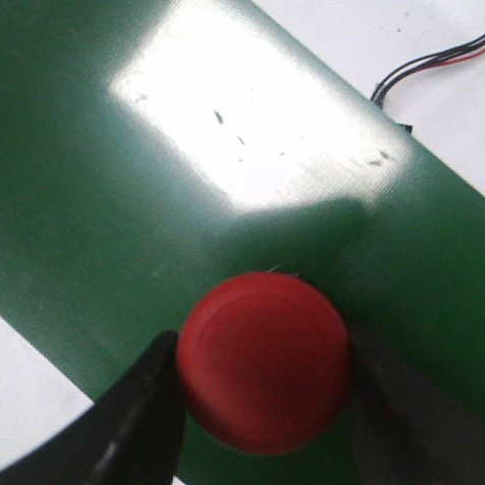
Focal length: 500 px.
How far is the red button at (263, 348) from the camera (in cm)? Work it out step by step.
Physical span ≈ 3.5 cm
Edges: (263, 273), (263, 454)
Apparent span = 454 - 273 = 181 px
Distance = focal length × physical span / apparent span = 500 × 3.5 / 181 = 9.7 cm
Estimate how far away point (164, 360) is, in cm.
9.7
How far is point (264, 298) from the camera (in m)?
0.10
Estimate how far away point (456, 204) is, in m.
0.17
